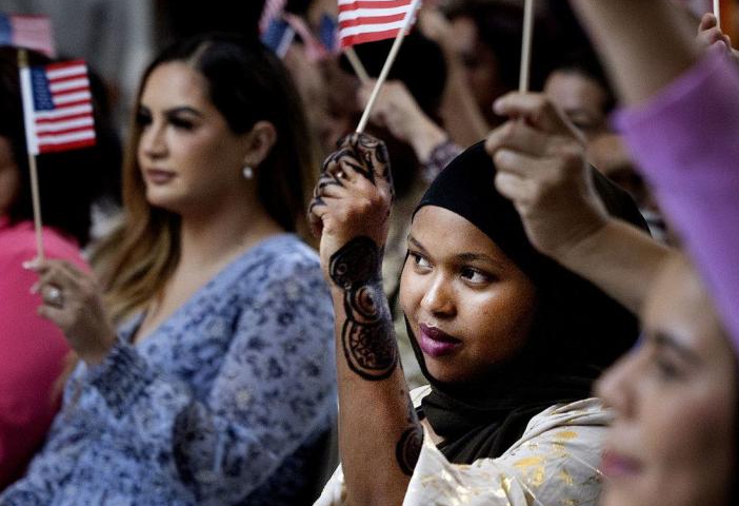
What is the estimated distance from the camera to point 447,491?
4030 mm

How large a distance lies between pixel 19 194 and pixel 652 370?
211 inches

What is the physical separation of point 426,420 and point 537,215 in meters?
1.58

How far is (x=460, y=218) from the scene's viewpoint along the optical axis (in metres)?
4.68

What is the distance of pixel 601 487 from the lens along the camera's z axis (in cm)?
445

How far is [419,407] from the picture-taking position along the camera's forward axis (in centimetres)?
512

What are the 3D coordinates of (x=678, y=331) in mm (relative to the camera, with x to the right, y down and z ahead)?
(270, 69, 2588)

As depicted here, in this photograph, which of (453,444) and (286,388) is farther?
(286,388)

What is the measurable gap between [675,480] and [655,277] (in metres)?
0.97

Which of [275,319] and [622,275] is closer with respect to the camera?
[622,275]

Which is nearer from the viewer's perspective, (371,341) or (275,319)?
(371,341)

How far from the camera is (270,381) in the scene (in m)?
6.21

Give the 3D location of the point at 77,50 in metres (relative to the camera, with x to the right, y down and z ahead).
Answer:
(-1.35, -0.94, 13.71)

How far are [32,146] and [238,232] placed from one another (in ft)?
1.83

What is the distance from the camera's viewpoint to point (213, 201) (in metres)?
7.01

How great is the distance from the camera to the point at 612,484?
2646 mm

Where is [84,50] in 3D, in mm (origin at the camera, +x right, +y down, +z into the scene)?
(-1319, -939, 13765)

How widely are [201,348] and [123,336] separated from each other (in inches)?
17.6

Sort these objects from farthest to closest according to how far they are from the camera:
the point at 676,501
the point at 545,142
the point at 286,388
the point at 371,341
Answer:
the point at 286,388 → the point at 371,341 → the point at 545,142 → the point at 676,501

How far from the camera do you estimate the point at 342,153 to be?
446 cm

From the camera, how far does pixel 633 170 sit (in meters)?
8.04

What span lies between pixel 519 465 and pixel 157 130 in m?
2.83

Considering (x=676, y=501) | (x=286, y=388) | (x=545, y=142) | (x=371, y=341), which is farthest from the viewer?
(x=286, y=388)
